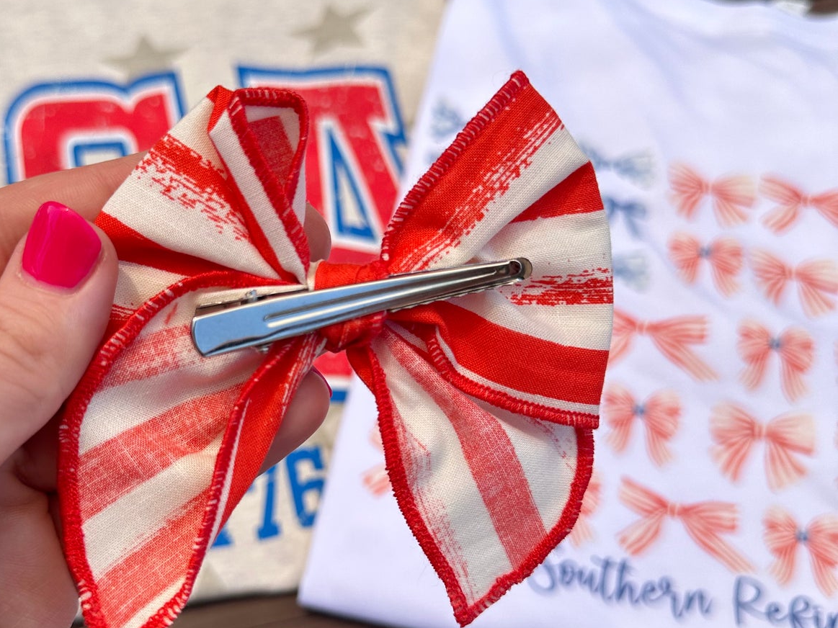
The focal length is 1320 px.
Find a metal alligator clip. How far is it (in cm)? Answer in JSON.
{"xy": [336, 302], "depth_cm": 21.8}
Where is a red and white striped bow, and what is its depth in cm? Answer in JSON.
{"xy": [419, 362], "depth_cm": 23.0}
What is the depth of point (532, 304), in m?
0.23
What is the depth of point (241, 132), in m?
0.21
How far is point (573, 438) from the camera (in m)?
0.23
